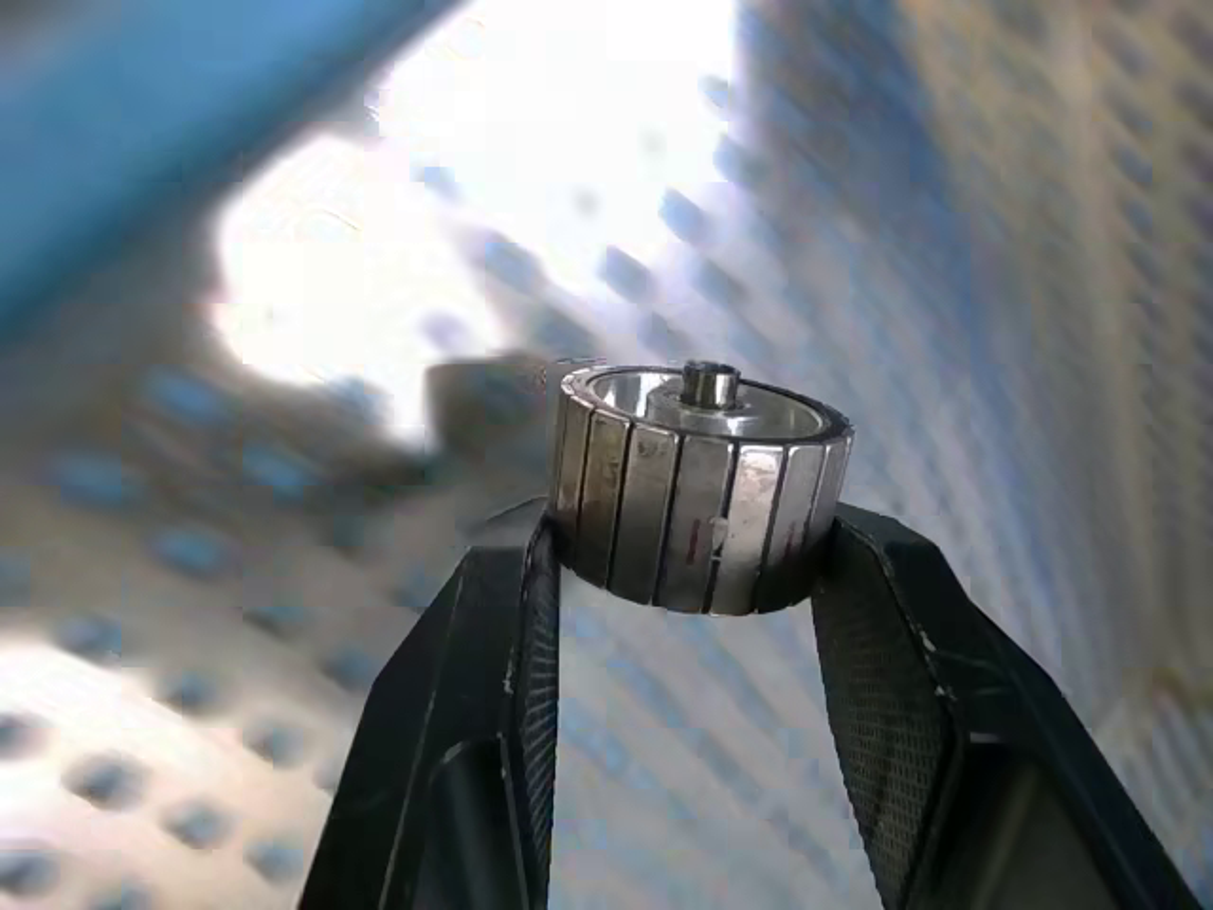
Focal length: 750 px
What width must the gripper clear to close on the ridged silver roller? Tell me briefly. Maybe 1.3 inches.
